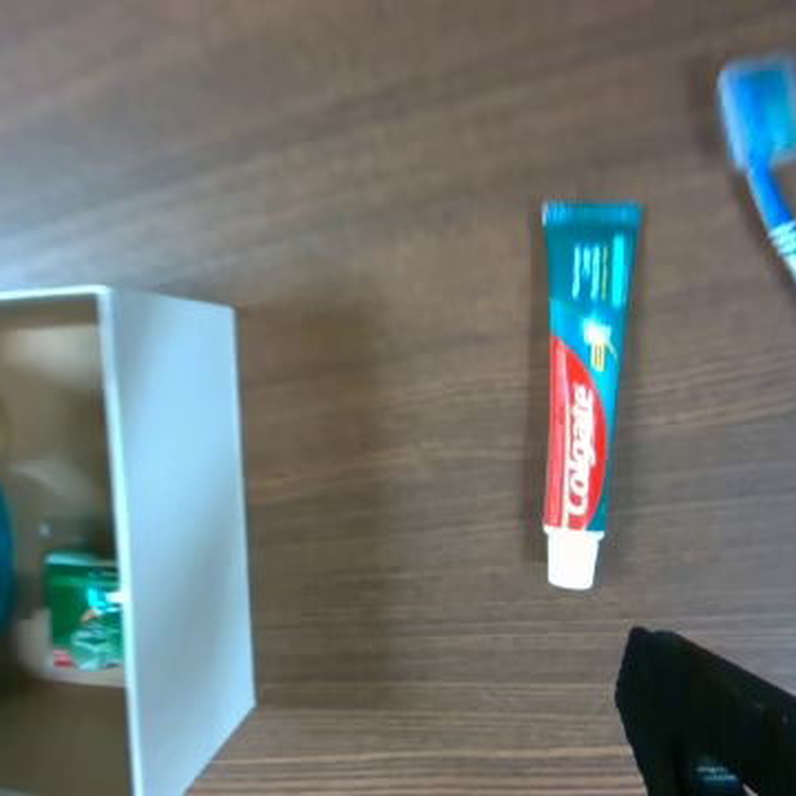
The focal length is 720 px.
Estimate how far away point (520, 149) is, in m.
0.28
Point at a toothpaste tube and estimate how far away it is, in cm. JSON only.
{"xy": [593, 228], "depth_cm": 27.0}
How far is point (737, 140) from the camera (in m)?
0.26
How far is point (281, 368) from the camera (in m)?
0.32
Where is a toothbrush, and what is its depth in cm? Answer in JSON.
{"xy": [759, 85], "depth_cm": 24.9}
